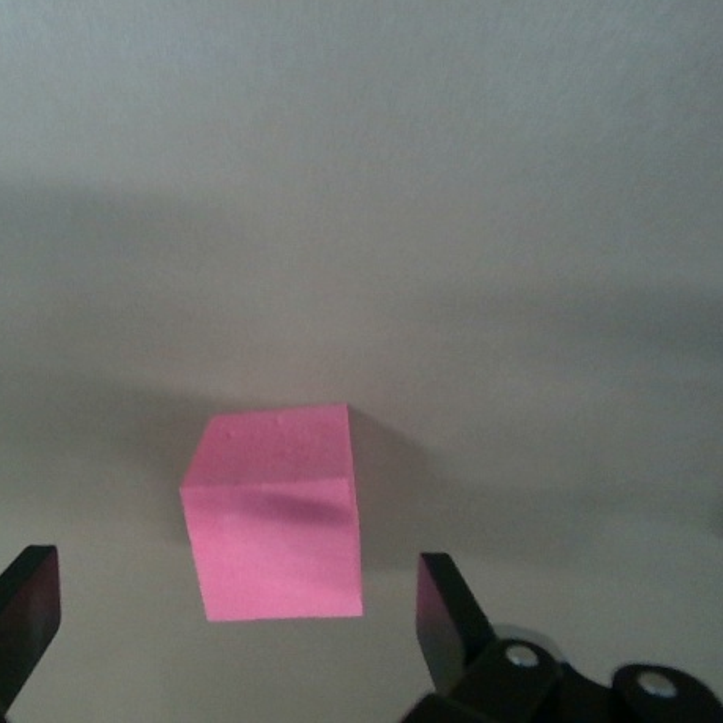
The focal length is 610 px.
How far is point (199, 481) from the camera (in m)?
0.214
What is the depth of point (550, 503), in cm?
26.3
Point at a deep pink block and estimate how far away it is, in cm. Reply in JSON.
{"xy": [266, 487], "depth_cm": 20.7}
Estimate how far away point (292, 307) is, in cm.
24.7
